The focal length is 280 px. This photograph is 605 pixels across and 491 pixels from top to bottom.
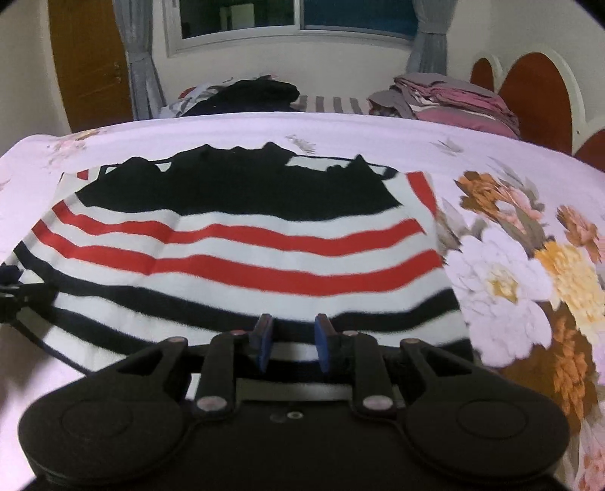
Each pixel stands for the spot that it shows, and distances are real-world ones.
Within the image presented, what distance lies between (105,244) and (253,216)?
13.6 cm

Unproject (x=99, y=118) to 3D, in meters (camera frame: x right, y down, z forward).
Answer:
(-1.647, -1.153, 1.687)

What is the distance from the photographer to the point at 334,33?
1334 mm

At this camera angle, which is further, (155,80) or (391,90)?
(155,80)

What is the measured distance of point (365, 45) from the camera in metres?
1.36

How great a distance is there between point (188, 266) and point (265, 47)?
1.82 metres

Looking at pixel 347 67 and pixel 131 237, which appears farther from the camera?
pixel 347 67

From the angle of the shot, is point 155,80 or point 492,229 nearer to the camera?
point 492,229

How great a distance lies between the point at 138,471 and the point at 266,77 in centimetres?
157.2

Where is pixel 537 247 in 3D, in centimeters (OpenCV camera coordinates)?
(25.7, -1.1, 21.9)

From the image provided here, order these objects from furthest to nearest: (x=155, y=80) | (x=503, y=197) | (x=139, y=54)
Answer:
(x=155, y=80) → (x=139, y=54) → (x=503, y=197)

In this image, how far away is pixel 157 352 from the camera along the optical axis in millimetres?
79

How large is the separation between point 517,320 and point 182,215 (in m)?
0.29

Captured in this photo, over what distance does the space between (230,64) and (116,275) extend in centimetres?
185.2

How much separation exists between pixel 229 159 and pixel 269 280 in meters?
0.20

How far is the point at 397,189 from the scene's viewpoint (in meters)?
0.26

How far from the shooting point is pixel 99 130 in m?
0.50

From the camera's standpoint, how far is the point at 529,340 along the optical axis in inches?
6.05

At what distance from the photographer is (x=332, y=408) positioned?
0.186ft

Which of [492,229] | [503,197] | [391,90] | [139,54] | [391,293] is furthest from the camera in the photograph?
[139,54]

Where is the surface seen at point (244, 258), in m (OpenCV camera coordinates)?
(-0.037, 0.001, 0.193)

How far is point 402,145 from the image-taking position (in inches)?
14.37

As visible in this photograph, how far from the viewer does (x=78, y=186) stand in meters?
0.29
